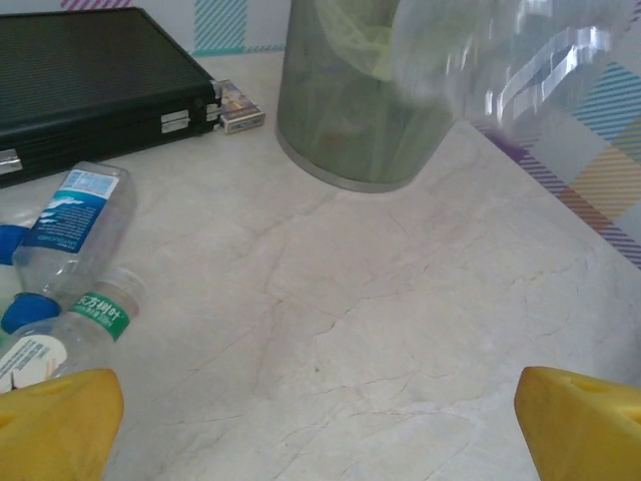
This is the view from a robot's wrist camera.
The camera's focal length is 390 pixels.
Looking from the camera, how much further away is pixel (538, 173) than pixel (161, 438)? 0.411 m
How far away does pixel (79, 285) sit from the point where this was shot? 0.296 m
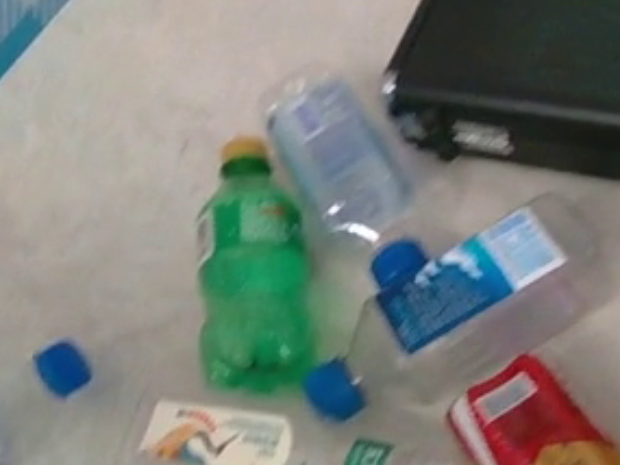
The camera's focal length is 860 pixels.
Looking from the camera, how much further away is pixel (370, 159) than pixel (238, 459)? 0.067 m
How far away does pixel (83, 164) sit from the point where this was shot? 0.651 m
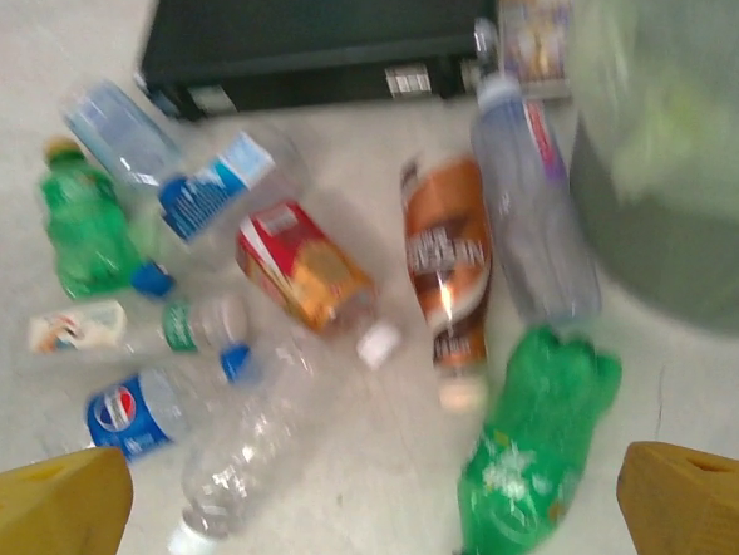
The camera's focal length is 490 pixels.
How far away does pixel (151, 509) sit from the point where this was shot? 0.354 m
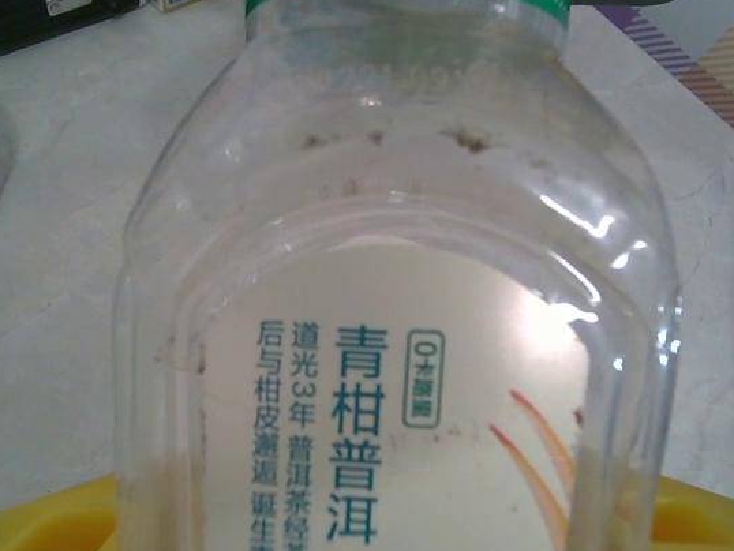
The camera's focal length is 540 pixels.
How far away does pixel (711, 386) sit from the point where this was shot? 0.371 m
